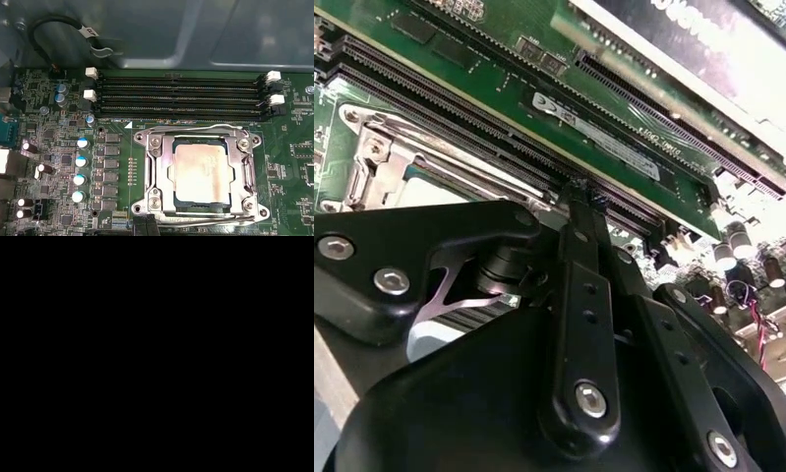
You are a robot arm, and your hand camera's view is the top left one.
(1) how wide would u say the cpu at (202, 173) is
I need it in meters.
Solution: 0.045m
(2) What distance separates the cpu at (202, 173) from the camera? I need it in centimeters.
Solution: That's 16.7cm.
